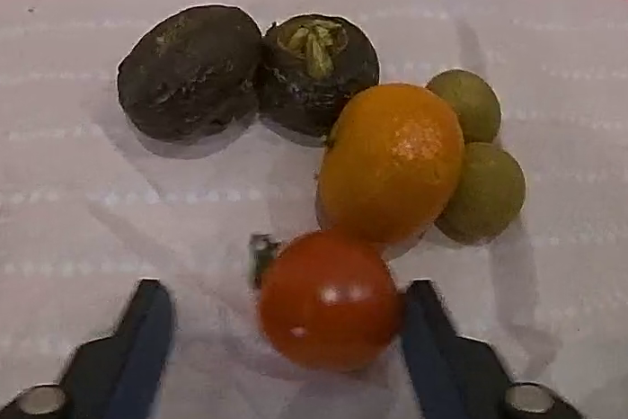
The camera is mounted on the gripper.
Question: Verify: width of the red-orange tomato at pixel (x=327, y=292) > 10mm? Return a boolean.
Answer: true

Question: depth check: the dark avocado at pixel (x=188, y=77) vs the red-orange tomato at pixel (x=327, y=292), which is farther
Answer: the dark avocado

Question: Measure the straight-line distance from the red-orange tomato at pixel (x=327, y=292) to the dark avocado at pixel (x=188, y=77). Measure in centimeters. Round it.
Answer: roughly 6cm

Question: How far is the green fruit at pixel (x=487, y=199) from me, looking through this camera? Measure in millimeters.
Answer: roughly 130mm

